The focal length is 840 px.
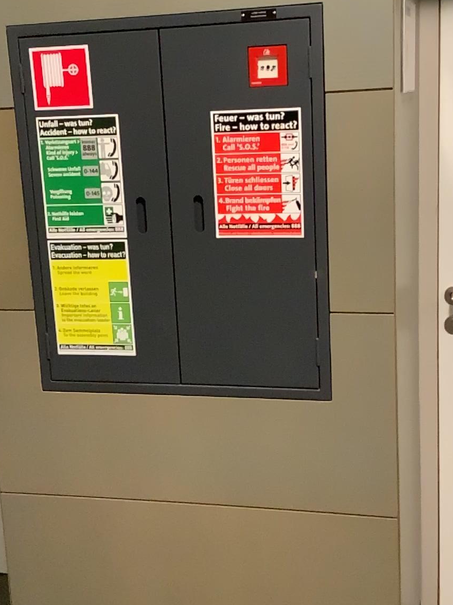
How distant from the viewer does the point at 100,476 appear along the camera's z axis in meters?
2.23

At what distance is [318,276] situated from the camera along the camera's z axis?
6.34 ft

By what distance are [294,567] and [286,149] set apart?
104 cm

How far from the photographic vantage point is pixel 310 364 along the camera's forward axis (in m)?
2.02

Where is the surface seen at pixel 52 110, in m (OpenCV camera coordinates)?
(-0.42, -0.46, 1.99)

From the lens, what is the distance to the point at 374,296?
6.61ft

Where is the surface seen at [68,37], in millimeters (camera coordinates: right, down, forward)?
(-370, -616, 1941)

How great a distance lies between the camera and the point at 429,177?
2.33m

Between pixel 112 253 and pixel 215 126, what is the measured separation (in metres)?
0.41

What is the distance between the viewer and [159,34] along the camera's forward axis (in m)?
1.90

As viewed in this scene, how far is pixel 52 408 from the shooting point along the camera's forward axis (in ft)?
7.23

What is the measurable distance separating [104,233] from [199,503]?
0.73 metres

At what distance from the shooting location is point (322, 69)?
1801 mm

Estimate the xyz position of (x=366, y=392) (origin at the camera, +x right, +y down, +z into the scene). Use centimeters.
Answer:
(33, 21, 202)

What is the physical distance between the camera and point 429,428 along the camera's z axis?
99.3 inches

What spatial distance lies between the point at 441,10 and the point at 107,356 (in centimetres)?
126
